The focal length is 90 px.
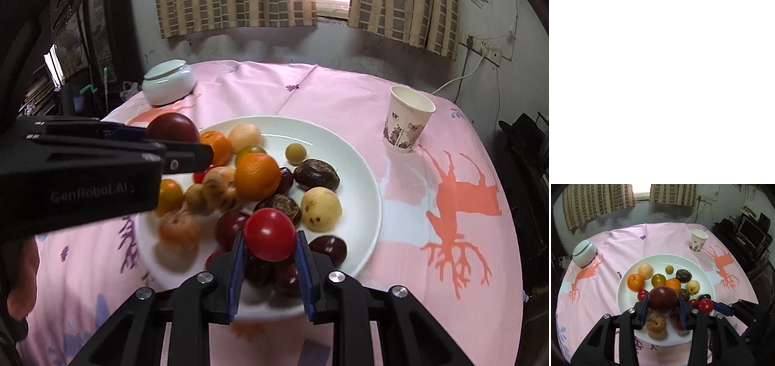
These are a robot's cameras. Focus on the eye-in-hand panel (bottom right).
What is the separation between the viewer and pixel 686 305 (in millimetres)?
91

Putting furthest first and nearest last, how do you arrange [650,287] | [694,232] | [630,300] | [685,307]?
1. [694,232]
2. [650,287]
3. [630,300]
4. [685,307]

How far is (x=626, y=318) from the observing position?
2.58 inches

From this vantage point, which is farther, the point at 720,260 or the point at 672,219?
the point at 672,219

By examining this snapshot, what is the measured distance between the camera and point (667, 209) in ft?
2.512

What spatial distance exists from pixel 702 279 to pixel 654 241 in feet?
0.824

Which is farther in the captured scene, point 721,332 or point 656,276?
point 656,276

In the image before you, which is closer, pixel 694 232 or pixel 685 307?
pixel 685 307

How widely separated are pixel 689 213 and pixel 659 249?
2.796 ft

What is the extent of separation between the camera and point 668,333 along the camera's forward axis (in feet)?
0.530

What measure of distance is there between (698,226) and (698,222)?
0.595m

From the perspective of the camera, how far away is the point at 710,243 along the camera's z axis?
375mm

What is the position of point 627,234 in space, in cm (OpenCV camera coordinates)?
(-18.4, -20.2, 39.3)

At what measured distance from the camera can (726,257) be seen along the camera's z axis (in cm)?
31.2

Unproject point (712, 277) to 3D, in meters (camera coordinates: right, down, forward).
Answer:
(0.170, 0.017, 0.261)

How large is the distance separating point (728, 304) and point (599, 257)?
1.715ft

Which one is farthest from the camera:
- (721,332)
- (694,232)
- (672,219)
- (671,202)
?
(672,219)

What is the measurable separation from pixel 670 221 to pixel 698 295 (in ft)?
3.145

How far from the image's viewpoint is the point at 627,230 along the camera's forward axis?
41.2 centimetres

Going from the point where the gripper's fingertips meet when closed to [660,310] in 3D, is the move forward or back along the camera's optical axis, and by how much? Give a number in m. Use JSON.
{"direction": "back", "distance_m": 0.036}

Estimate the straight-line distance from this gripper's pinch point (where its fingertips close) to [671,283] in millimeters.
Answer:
54

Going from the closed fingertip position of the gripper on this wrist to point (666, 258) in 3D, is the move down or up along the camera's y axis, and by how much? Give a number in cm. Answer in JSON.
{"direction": "up", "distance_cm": 8.2}

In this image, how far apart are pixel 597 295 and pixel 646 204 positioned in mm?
913

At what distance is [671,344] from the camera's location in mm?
128

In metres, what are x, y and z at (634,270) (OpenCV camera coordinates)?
(-0.082, -0.007, 0.238)

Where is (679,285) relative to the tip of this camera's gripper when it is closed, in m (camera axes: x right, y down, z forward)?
(0.037, -0.007, 0.054)

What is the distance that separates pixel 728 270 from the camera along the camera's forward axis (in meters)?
0.274
